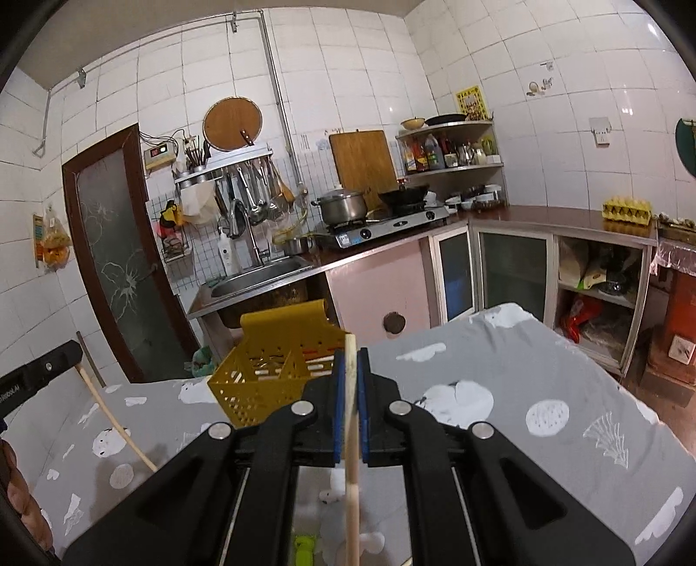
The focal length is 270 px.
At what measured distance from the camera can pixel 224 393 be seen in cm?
24.1

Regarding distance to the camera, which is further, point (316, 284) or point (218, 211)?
point (218, 211)

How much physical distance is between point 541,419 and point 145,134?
6.525ft

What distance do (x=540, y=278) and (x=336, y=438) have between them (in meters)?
1.424

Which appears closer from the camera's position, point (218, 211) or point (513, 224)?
point (513, 224)

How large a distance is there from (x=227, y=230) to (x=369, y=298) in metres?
0.888

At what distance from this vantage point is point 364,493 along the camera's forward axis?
20.9 centimetres

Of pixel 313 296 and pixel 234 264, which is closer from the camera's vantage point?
pixel 313 296

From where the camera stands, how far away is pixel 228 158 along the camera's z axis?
1.296 meters

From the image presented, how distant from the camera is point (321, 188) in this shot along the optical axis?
1622 millimetres

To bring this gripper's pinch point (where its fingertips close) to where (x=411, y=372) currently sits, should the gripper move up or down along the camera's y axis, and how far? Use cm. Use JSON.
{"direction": "down", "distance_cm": 9.2}

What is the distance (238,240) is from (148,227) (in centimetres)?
59.3

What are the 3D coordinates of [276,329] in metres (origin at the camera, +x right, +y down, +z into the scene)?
(-0.082, 0.050, 0.294)

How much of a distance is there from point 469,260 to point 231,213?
134.8 centimetres

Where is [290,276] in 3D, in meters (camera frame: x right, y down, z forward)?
(-0.239, -0.036, 1.073)

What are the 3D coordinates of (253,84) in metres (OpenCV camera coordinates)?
(-0.613, -1.284, 1.277)

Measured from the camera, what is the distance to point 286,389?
0.228 metres

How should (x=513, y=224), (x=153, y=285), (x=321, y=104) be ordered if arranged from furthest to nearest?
(x=321, y=104)
(x=153, y=285)
(x=513, y=224)

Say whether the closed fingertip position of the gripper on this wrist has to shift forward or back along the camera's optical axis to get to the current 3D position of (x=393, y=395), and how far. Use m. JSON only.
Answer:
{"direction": "back", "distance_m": 0.041}

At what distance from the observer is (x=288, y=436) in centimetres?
6.5

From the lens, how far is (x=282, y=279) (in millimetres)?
1065

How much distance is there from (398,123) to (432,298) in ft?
4.394

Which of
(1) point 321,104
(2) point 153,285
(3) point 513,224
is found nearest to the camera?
(3) point 513,224

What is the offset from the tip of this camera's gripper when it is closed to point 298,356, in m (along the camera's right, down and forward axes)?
(-0.060, 0.046, 0.174)

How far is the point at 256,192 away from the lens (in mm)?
1400

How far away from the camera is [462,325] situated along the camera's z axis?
44.8cm

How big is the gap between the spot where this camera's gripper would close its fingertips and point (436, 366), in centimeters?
28.7
